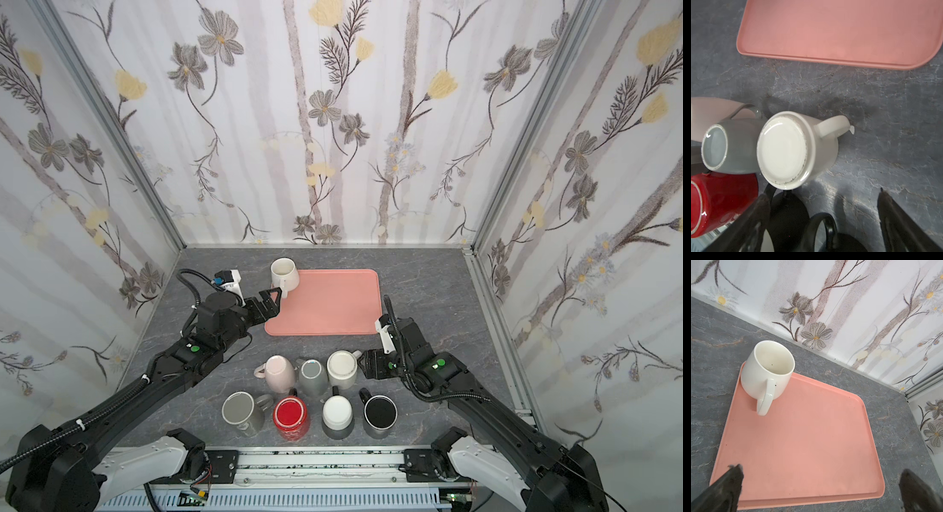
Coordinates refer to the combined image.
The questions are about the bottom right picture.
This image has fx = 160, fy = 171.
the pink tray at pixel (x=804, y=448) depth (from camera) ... 33.6cm
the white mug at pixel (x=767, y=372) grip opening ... 8.6cm
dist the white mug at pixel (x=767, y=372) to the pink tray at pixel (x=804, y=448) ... 16.8cm
